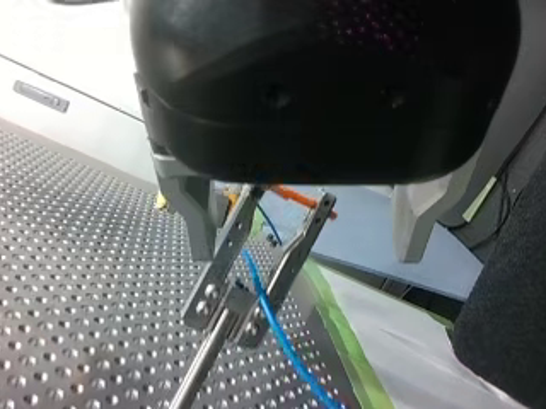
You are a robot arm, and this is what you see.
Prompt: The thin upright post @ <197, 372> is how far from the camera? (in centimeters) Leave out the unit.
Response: 18.8

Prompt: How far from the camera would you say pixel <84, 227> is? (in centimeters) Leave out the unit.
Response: 50.7

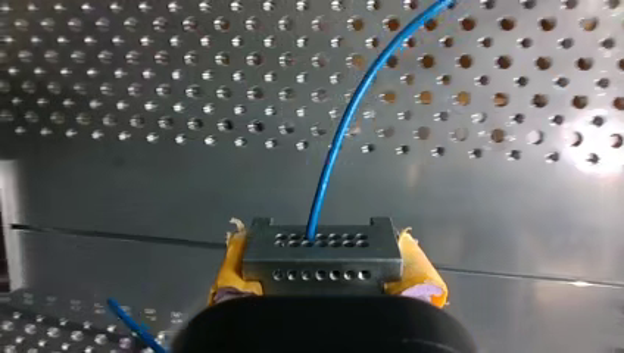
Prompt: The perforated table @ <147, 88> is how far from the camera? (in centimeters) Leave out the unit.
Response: 28.3

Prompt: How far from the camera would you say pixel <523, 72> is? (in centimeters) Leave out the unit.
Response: 23.9

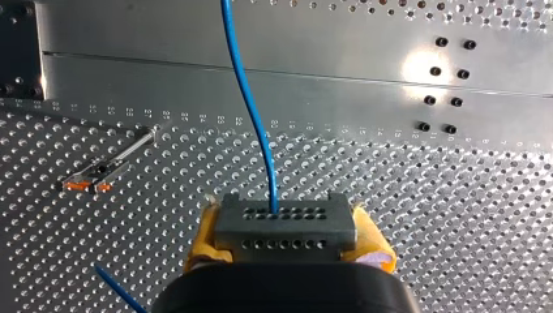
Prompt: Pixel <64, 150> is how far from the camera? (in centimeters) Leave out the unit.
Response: 44.6

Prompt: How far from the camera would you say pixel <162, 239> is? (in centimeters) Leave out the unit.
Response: 48.1

